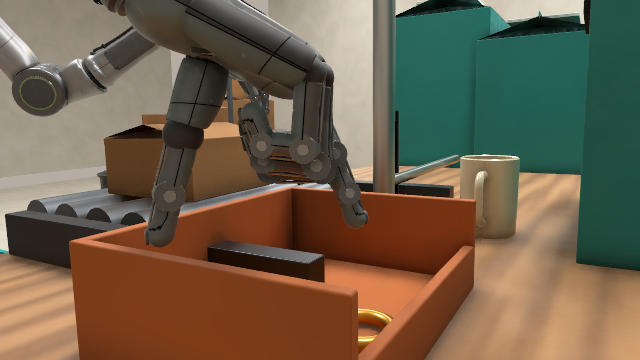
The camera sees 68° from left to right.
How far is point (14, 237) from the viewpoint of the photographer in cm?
60.7

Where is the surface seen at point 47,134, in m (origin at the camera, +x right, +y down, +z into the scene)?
(-5.236, -0.874, 9.098)

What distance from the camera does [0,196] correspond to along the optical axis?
630.0 centimetres

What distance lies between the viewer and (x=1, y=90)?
328.82 inches

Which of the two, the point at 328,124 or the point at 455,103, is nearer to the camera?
the point at 328,124

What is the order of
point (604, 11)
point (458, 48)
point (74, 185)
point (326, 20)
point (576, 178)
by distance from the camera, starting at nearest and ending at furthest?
point (604, 11), point (576, 178), point (458, 48), point (74, 185), point (326, 20)

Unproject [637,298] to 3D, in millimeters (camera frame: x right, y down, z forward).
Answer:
(296, 110, 441)

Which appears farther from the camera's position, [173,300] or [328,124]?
[328,124]

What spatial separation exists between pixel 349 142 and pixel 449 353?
8.795 meters

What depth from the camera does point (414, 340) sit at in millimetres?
313

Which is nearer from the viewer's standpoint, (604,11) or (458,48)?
(604,11)

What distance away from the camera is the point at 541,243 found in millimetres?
631

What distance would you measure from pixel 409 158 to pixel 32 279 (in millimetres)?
1245

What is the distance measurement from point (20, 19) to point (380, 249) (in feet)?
33.425

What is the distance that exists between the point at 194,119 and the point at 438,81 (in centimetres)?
131.6

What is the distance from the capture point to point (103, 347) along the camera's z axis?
12.84 inches

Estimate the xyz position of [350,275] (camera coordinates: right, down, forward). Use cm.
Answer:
(3.1, 9.8, 48.8)

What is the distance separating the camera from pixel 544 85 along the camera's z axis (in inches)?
51.94

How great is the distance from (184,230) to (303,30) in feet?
30.687

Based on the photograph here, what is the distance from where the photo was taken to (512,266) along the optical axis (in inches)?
21.22

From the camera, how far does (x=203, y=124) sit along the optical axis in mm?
310

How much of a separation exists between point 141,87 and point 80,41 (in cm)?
167.0

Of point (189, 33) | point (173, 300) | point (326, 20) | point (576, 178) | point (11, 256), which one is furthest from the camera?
point (326, 20)
